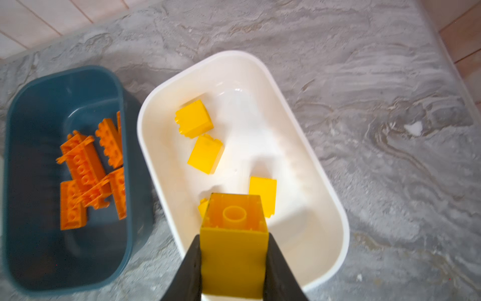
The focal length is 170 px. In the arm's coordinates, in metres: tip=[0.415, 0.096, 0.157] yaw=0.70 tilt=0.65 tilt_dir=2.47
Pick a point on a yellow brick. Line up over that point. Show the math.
Yellow brick: at (193, 118)
Going straight down, the gripper lands at: (227, 243)
Offset right in the image ≈ -0.061 m
Offset up in the image ≈ 0.106 m
Image right, in the arm's axes = (cos(yaw), sin(yaw)) = (cos(0.70), sin(0.70)) = (0.765, 0.644)
Image up, in the arm's axes = (-sin(yaw), cos(yaw)) = (-0.644, 0.765)
Move = offset right * image right + offset up * image up = -0.061 * (0.765, 0.644) + 0.106 * (-0.644, 0.765) = (-0.115, 0.042) m
New position = tip + move = (0.415, 0.096) + (-0.115, 0.042) = (0.300, 0.138) m
Distance to move = sqrt((-0.115)^2 + 0.042^2) = 0.122 m
Lined up to begin with (within 0.02 m)? 0.122 >= 0.02, so no
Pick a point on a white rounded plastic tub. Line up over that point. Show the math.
White rounded plastic tub: at (268, 149)
Going straight down, the gripper lands at: (227, 243)
Offset right in the image ≈ 0.038 m
Offset up in the image ≈ 0.070 m
Image right, in the arm's axes = (cos(yaw), sin(yaw)) = (cos(0.70), sin(0.70)) = (0.765, 0.644)
Image up, in the arm's axes = (-sin(yaw), cos(yaw)) = (-0.644, 0.765)
Move = offset right * image right + offset up * image up = 0.038 * (0.765, 0.644) + 0.070 * (-0.644, 0.765) = (-0.016, 0.078) m
New position = tip + move = (0.415, 0.096) + (-0.016, 0.078) = (0.399, 0.174) m
Distance to move = sqrt((-0.016)^2 + 0.078^2) = 0.080 m
Lined up to begin with (within 0.02 m)? 0.080 >= 0.02, so no
